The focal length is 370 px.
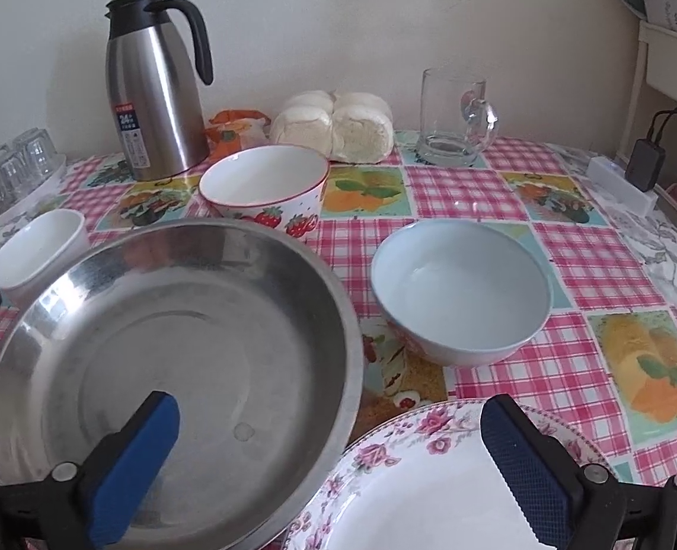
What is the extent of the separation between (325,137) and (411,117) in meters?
0.222

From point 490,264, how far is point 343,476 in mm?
169

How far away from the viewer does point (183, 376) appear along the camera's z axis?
0.628 ft

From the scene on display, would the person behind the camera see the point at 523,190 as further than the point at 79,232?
Yes

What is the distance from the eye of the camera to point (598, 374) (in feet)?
0.677

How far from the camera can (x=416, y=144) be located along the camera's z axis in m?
0.464

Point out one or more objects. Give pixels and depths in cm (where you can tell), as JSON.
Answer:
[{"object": "floral plate", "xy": [427, 534], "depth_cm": 14.2}, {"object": "pale blue bowl", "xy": [463, 291], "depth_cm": 23.8}, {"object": "glass mug", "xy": [457, 120]}, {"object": "steel thermos jug", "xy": [155, 84], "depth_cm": 37.1}, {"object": "large steel plate", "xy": [178, 374], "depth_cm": 19.2}, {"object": "strawberry bowl", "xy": [264, 188], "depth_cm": 35.1}]

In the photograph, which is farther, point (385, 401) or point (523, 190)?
point (523, 190)

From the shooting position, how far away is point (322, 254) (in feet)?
1.017

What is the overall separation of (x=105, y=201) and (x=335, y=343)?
40.6 centimetres

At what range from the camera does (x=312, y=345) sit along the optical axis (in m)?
0.198

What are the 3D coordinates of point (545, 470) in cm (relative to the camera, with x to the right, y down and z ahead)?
(4.8, 4.4, 6.5)

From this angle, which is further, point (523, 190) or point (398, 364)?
point (523, 190)

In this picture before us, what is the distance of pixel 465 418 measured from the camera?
173 millimetres

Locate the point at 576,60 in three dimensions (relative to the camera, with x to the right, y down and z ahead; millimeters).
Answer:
(412, -372, 447)

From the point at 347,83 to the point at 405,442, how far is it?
523mm

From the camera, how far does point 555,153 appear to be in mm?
470

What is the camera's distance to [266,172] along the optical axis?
345 mm
